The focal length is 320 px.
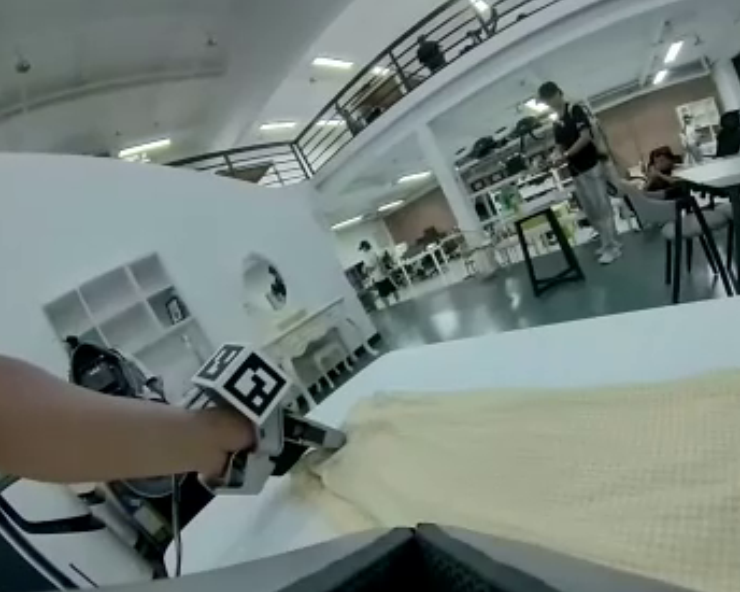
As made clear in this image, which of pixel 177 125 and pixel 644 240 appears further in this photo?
pixel 177 125

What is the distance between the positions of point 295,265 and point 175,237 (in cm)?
130.0

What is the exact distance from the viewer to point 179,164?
15.674ft

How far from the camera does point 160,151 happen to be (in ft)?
23.276

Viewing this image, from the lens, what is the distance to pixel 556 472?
20.6cm

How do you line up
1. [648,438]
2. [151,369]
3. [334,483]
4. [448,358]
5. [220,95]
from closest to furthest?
[648,438]
[334,483]
[448,358]
[151,369]
[220,95]

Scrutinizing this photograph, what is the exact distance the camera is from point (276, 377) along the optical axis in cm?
35.4

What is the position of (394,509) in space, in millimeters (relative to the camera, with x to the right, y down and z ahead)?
(18, 195, 259)

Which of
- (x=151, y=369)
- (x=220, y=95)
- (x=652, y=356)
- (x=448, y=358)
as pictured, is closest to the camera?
(x=652, y=356)

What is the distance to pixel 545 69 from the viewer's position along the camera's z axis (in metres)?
3.942

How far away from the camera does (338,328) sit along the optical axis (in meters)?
3.642

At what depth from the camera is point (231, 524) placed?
371mm

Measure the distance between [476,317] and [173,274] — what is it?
109.65 inches

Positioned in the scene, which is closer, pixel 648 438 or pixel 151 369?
pixel 648 438

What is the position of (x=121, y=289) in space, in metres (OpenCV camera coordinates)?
(-1.938, -0.120, 2.314)

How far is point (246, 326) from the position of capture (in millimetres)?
3003

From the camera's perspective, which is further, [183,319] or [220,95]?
[220,95]

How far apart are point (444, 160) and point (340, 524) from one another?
491.5 centimetres

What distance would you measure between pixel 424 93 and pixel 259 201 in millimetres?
2647

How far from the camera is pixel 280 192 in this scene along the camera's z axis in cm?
397.8

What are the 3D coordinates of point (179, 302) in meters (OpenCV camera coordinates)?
(-1.601, 0.010, 2.628)

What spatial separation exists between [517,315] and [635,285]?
0.988m

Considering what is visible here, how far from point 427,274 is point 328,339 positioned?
330.2 cm
